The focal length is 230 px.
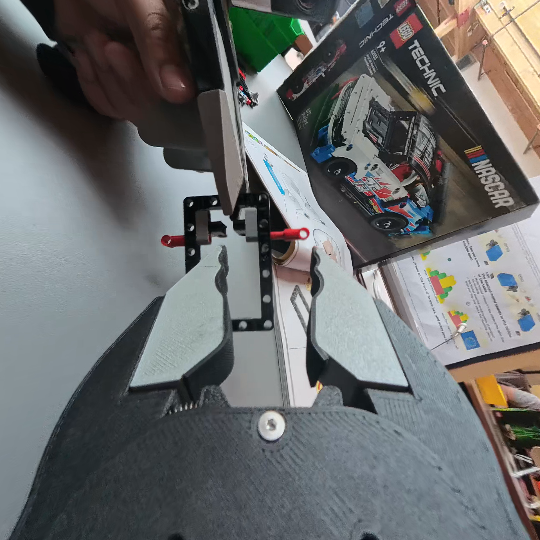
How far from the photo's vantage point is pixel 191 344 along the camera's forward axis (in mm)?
72

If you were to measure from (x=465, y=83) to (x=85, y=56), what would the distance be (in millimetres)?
450

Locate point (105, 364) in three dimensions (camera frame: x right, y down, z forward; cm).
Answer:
(-4.8, 2.7, 6.6)

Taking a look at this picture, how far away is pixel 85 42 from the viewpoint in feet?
0.440

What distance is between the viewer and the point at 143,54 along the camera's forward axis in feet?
0.406

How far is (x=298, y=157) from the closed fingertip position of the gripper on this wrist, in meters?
0.394

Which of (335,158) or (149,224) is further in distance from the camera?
(335,158)

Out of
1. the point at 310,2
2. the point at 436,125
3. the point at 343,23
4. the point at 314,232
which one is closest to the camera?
the point at 310,2

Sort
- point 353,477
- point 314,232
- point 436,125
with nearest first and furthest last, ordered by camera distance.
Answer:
point 353,477 < point 314,232 < point 436,125

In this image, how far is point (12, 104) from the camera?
0.447 feet

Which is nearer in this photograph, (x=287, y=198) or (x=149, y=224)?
(x=149, y=224)

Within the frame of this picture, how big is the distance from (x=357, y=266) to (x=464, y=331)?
238mm

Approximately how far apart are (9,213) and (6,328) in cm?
6.0

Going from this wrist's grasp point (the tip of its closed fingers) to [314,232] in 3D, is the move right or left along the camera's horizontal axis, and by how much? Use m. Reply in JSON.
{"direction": "right", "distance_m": 0.061}

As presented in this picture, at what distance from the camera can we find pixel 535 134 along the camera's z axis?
4253 millimetres

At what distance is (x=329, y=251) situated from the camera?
0.318 metres

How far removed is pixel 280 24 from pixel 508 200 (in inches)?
17.49

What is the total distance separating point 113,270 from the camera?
147 mm

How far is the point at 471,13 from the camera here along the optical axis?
453.6cm

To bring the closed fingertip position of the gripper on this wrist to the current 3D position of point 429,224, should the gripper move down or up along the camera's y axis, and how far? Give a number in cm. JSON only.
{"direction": "up", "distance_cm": 5.3}

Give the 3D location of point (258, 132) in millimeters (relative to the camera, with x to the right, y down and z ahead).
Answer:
(-20, -226, 372)

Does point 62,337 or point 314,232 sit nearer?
point 62,337

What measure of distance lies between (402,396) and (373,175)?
0.417m

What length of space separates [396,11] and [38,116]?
1.803ft

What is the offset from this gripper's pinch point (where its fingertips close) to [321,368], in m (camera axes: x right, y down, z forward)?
(0.017, 0.045, -0.082)

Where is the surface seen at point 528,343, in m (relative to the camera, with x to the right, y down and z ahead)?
(0.452, 0.129, 0.397)

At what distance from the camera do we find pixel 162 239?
15.0cm
